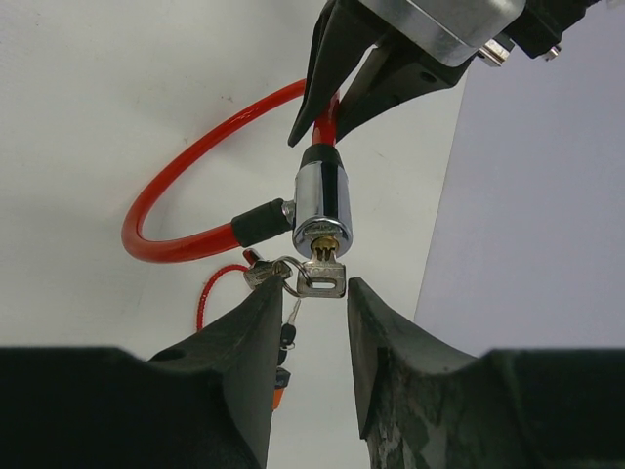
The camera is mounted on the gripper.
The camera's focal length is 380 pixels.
The Euclidean distance from the surface at column 254, row 383 to the surface at column 59, row 56 measures 11.2 in.
The Euclidean distance from the surface at column 306, row 37 to the surface at column 369, row 363 measures 16.1 in.
The Euclidean distance from the surface at column 372, row 381 to the surface at column 367, row 218 measures 17.8 in.
Depth-wise, the surface at column 367, row 218 exceeds the surface at column 158, row 271 by 7.9 in.
Looking through the camera, the surface at column 369, row 363 is about 3.1 in away.
The scene depth at the surface at column 254, row 383 is 3.2 in.
The range from the camera to the surface at column 59, row 56 is 10.1 in.
Relative to the camera, the surface at column 306, row 37 sits at a depth of 16.1 in.
